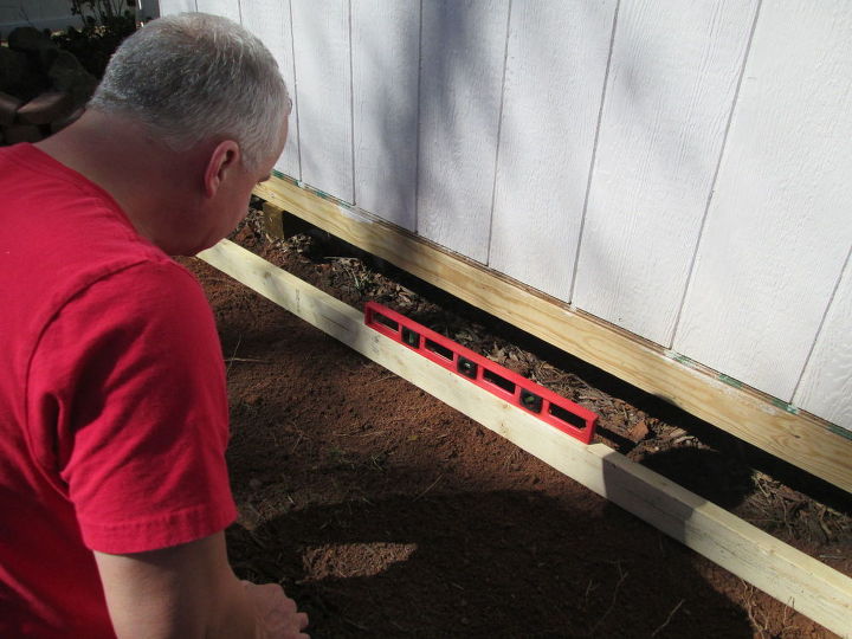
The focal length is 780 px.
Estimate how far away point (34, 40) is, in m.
5.254
